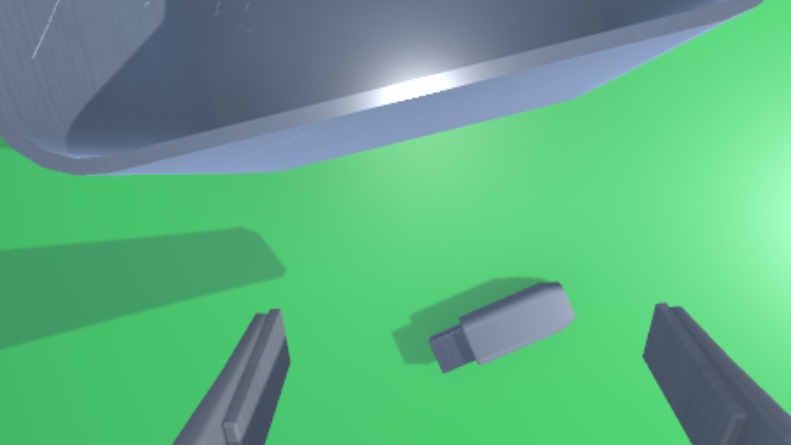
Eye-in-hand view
Along the tool axis, the USB stick sits beyond the tool tip by 3.8 centimeters.
In camera coordinates, the surface at <178, 384> has a depth of 16.7 centimeters.
To land the fingertips on the surface at <332, 72>, translate the gripper 3.9 centimeters to the left, 4.0 centimeters up and 7.9 centimeters forward.
To line the gripper up with the surface at <178, 384>, it should move 9.5 centimeters to the left and 6.0 centimeters down.
Centering the tool tip on the USB stick calls for a sideways translation of 1.6 centimeters to the right.
